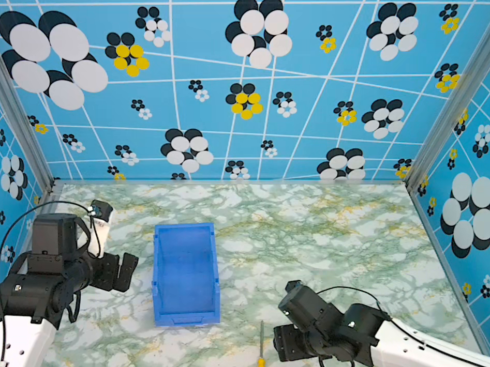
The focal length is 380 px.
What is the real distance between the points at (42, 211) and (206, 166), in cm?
54.4
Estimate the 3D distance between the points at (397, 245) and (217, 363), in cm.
60.5
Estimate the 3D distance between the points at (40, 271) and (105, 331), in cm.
43.0
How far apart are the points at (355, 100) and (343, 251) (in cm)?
41.7
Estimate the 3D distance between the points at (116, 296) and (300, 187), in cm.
65.6
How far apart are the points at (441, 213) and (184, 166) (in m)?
0.781
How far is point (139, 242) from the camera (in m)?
1.085
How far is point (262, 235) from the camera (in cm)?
109.6
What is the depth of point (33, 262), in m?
0.533
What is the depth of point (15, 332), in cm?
45.4
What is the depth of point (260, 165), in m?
1.224
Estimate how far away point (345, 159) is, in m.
1.206
